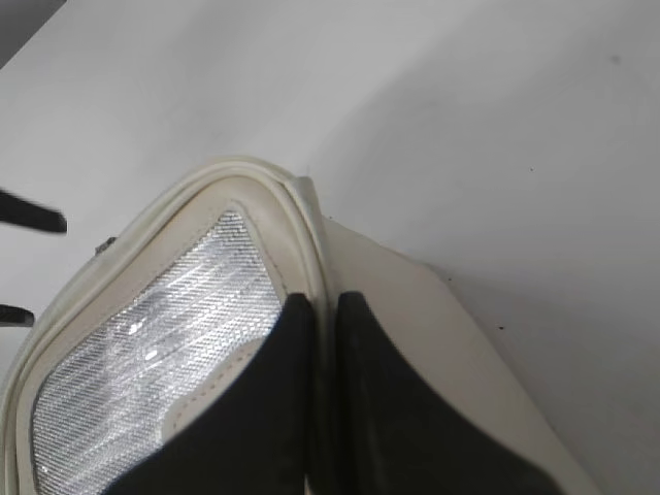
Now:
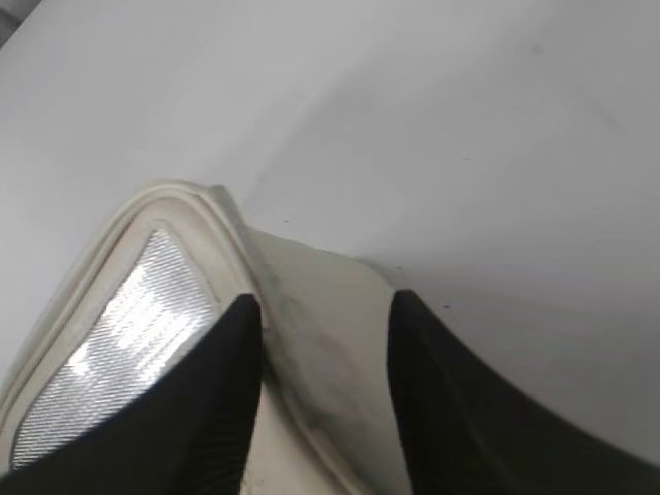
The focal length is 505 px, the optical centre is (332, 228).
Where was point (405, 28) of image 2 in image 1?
[493, 13]
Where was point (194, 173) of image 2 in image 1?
[244, 152]
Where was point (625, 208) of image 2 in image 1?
out of view
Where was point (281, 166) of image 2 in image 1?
[338, 153]
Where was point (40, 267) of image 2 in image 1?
[78, 233]
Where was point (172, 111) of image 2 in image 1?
[227, 85]
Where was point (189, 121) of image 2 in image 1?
[244, 96]
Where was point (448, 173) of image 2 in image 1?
[529, 177]
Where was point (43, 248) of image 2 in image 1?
[83, 214]
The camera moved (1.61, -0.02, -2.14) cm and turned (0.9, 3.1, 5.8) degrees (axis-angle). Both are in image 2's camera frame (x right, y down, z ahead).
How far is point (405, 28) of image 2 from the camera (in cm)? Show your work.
Same point in image 1: (493, 13)
Lens distortion: small
Corrected for the turn = (493, 13) rotated by (-0.9, -3.1, -5.8) degrees = (441, 12)
Disparity in x = 441 - 405 = 36 px
Pixels from centre = 441 - 332 = 109 px
Depth = (focal length * move right - pixels from centre * move ahead) / disparity = (505 * 1.61 - 109 * (-2.14)) / 36 = (813.05 - (-233.26)) / 36 = 1046.31 / 36 = 29.1 cm
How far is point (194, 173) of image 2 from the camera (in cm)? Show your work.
Same point in image 1: (244, 152)
Lens distortion: small
Corrected for the turn = (244, 152) rotated by (-0.9, -3.1, -5.8) degrees = (209, 170)
Disparity in x = 209 - 194 = 15 px
Pixels from centre = 209 - 332 = -123 px
Depth = (focal length * move right - pixels from centre * move ahead) / disparity = (505 * 1.61 - (-123) * (-2.14)) / 15 = (813.05 - 263.22) / 15 = 549.83 / 15 = 36.7 cm
